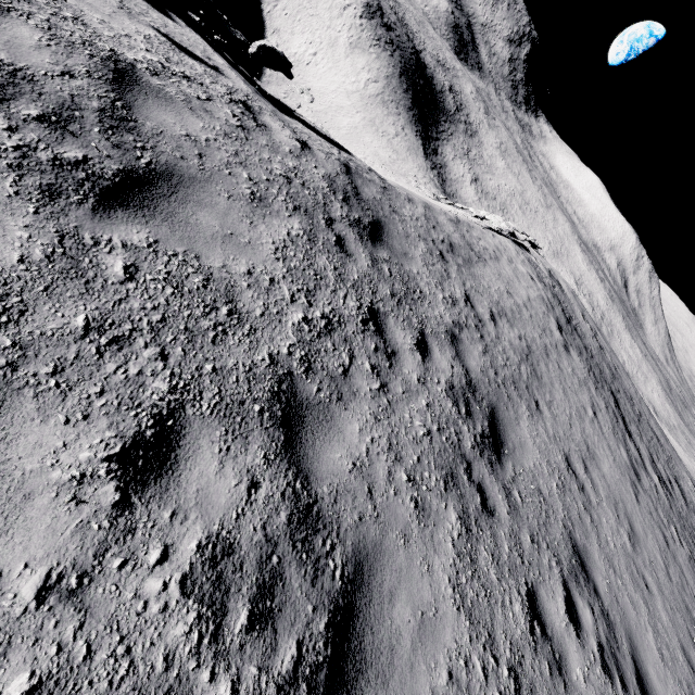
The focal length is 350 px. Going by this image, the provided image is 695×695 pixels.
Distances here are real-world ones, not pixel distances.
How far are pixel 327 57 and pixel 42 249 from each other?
7481 centimetres

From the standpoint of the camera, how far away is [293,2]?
57.8 metres

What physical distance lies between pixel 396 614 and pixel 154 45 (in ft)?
25.2

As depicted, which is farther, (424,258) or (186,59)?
(424,258)

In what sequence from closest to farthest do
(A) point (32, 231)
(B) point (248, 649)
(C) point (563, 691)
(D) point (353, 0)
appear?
(B) point (248, 649)
(A) point (32, 231)
(C) point (563, 691)
(D) point (353, 0)

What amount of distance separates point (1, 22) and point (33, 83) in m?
0.68

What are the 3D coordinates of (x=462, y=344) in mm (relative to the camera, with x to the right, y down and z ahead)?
(2158, -51, 6547)

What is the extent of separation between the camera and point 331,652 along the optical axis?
2.42 m

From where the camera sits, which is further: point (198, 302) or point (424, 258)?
point (424, 258)

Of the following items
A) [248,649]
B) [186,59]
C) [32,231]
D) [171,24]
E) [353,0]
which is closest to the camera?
[248,649]

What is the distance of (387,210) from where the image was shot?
7.48 metres

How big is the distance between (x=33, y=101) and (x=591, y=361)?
62.1 feet

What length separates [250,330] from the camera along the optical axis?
3281 millimetres

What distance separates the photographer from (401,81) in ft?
218

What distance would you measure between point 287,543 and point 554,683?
148 inches

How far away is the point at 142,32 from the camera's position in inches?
202

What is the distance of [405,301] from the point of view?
5844mm

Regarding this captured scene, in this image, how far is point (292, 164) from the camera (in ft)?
17.8

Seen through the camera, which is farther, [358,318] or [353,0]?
[353,0]

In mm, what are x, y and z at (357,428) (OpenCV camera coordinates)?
(108, 846, 3633)

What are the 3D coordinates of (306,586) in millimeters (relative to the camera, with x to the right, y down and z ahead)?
(-295, 1735, 2518)

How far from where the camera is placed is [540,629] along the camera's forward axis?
4121mm

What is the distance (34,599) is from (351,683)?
6.70 feet
